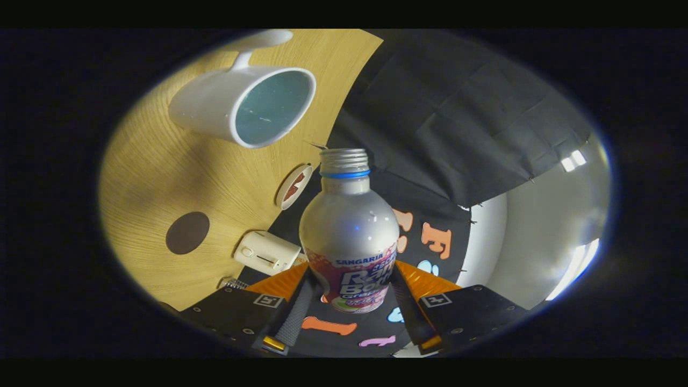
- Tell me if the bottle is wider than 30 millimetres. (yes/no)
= Yes.
